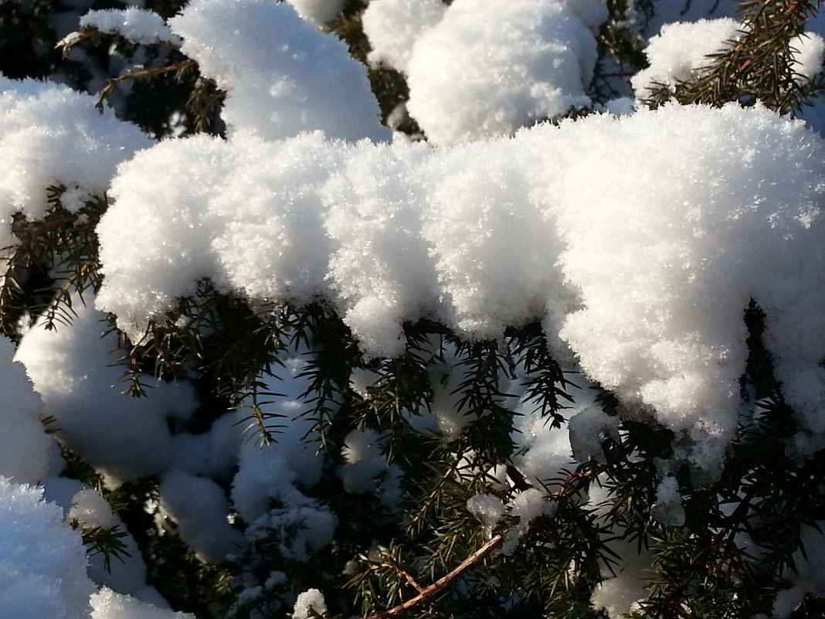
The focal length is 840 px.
The estimated depth of the conifer branch at (140, 75) from the camera is 55.3 centimetres.
Looking through the camera, the snow clump at (132, 25) is about 56.8 centimetres away.
Of the evergreen branch at (96, 37) and the point at (806, 369), the one sitting further away is the evergreen branch at (96, 37).
The point at (388, 177) has a depth from the camera of 43.1 centimetres.
As far as I can tell, the point at (142, 420) is 82.7 centimetres from the camera.
Measured from the camera, the point at (446, 504) is 46.7 centimetres away.
The vector from the evergreen branch at (96, 37) to the point at (806, 369) has a length of 47.6 centimetres.
